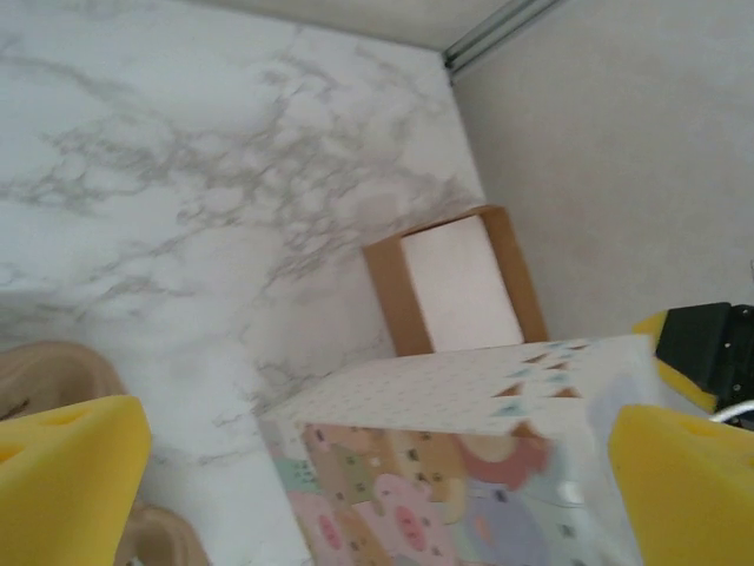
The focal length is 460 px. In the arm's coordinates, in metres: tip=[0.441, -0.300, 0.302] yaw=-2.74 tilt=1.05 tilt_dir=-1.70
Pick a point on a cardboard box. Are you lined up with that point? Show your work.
Cardboard box: at (385, 258)
Going straight down, the gripper lands at: (91, 429)
Gap right in the picture ≈ 0.223 m
Gap up in the picture ≈ 0.170 m
Picture right, in the arm's axes = (cos(yaw), sin(yaw)) = (cos(-2.74), sin(-2.74)) = (-0.920, -0.391)
Picture up, in the arm's axes = (-sin(yaw), cos(yaw)) = (0.391, -0.920)
Move = gap right * picture right + gap up * picture up = 0.223 * (-0.920, -0.391) + 0.170 * (0.391, -0.920) = (-0.139, -0.244) m
New position = tip + move = (0.441, -0.300) + (-0.139, -0.244) = (0.302, -0.544) m
Distance to move = sqrt((-0.139)^2 + (-0.244)^2) = 0.281 m
Lined up (within 0.02 m)? 0.281 >= 0.02, so no
